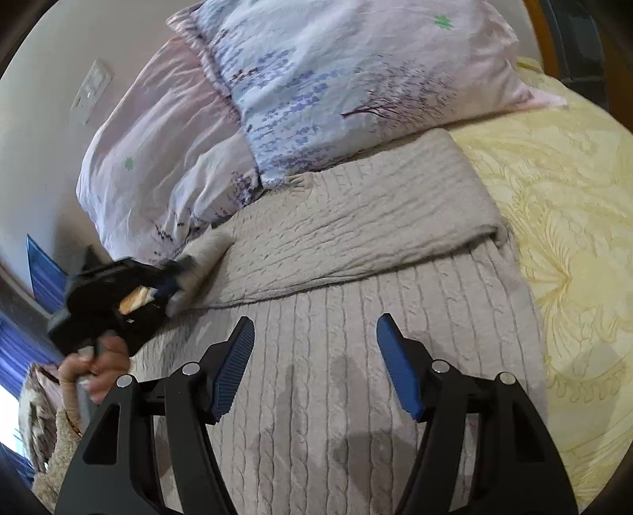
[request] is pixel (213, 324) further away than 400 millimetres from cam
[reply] nope
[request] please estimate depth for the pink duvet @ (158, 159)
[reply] about 320 millimetres
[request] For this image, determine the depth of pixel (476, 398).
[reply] about 58 millimetres
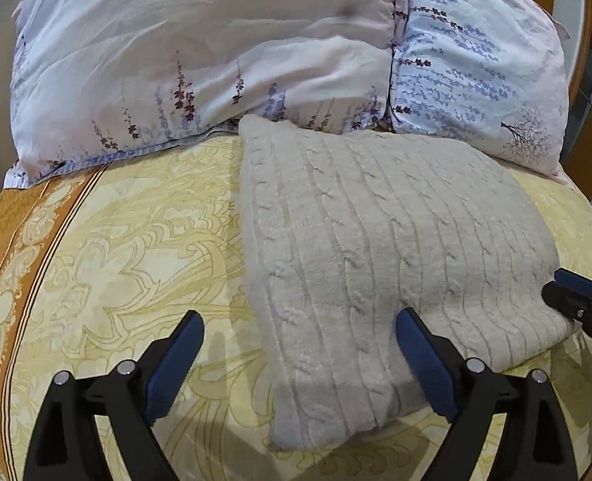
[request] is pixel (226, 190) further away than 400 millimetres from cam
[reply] nope
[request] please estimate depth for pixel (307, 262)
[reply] about 101 millimetres
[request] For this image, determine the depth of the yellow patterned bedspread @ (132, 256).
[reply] about 158 millimetres
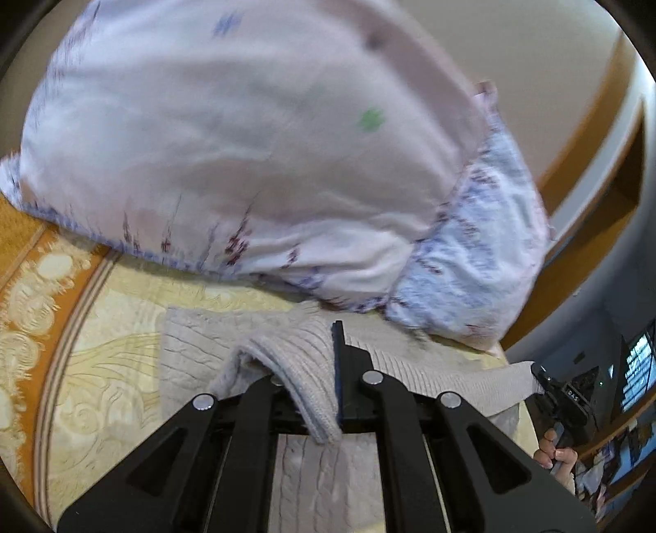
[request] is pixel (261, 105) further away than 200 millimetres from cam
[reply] nope
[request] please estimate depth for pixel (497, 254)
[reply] about 346 millimetres
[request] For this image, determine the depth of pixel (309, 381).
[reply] about 77 millimetres
